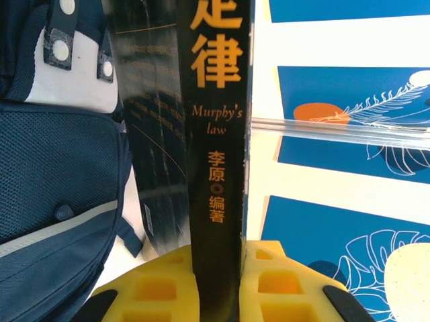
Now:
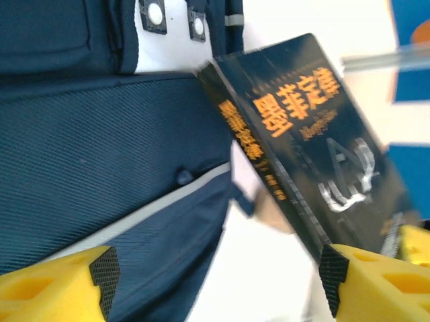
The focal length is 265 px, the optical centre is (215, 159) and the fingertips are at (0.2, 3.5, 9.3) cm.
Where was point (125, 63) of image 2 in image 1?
[14, 90]
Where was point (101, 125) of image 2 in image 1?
out of view
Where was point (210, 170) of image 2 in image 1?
[94, 207]
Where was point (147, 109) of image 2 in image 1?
[32, 139]
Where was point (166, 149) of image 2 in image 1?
[48, 182]
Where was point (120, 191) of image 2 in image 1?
out of view
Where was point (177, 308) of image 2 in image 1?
out of view
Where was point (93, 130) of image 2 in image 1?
out of view
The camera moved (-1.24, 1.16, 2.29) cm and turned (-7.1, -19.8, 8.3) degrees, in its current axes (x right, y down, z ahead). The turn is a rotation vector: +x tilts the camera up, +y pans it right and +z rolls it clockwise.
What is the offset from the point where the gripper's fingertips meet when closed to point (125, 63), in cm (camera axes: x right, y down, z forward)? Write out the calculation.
Same point in image 1: (14, 90)
Lens distortion: small
Corrected for the turn = (14, 90) rotated by (7.1, 19.8, -8.3) degrees = (120, 89)
Shift in y = 89 - 63 = 26 px
Pixels from centre = 89 - 159 = -70 px
Depth = (focal length × move down - pixels from centre × move ahead) / shift = (265 × 1.16 - (-70) × 2.29) / 26 = (307.4 - (-160.3)) / 26 = 467.7 / 26 = 18.0 cm
Right of the camera = (x - centre x) × depth / focal length = (125 - 215) × 18.0 / 265 = -6.1 cm
Down from the camera = (y - centre y) × depth / focal length = (63 - 159) × 18.0 / 265 = -6.5 cm
From the fingertips = (right, down, depth) - fingertips = (-6.1, -6.5, 18.0) - (0.2, 3.5, 9.3) = (-6.3, -10.0, 8.7) cm
If I closed now, would that point be between the fingertips? no
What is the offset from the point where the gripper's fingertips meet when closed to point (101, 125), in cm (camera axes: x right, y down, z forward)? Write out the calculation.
Same point in image 1: out of view, so can't triangulate
Estimated depth ≈ 16.9 cm
Right of the camera = (x - centre x) × depth / focal length = (101 - 215) × 16.9 / 265 = -7.3 cm
Down from the camera = (y - centre y) × depth / focal length = (125 - 159) × 16.9 / 265 = -2.2 cm
From the fingertips = (right, down, depth) - fingertips = (-7.3, -2.2, 16.9) - (0.2, 3.5, 9.3) = (-7.5, -5.7, 7.6) cm
If I closed now, would that point be between the fingertips? no
